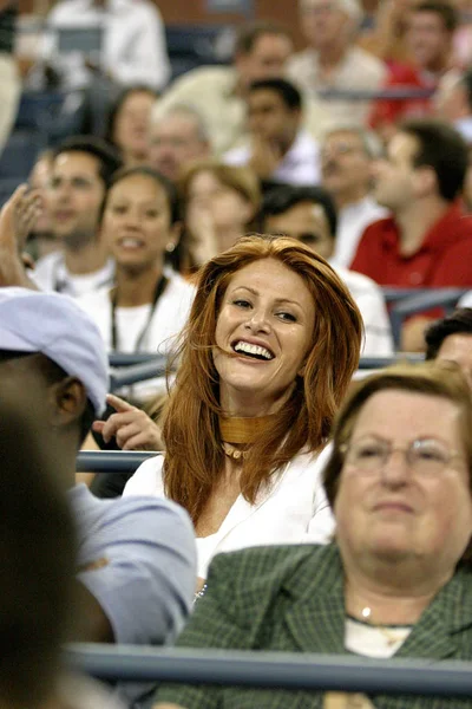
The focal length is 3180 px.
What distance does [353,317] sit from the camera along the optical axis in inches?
264

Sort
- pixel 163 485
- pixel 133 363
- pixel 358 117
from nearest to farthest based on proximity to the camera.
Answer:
pixel 163 485
pixel 133 363
pixel 358 117

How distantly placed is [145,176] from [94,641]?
671 cm

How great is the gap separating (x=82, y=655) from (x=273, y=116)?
11.5m

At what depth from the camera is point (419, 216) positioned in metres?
12.6

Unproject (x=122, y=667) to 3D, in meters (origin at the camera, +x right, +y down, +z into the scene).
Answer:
(-0.14, 0.39, 3.99)

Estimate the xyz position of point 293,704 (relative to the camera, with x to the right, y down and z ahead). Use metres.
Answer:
(0.08, 0.51, 4.59)

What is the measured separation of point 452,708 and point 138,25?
52.7 ft

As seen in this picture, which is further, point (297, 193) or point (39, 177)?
point (39, 177)

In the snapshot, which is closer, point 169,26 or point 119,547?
point 119,547

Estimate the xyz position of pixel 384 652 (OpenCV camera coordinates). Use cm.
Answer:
(22, 44, 473)

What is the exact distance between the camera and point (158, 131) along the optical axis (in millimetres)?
15172

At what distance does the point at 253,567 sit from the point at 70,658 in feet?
5.15

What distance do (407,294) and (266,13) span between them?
52.7 ft

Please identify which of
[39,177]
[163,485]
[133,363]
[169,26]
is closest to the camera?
[163,485]

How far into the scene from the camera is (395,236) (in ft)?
41.7

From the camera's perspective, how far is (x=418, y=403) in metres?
4.91

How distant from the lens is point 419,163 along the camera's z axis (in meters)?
12.7

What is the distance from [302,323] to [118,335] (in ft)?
11.7

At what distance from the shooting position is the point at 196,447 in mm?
6500

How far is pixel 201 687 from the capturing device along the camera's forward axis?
4719mm

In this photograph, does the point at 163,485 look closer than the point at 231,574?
No

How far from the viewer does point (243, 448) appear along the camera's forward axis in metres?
6.54
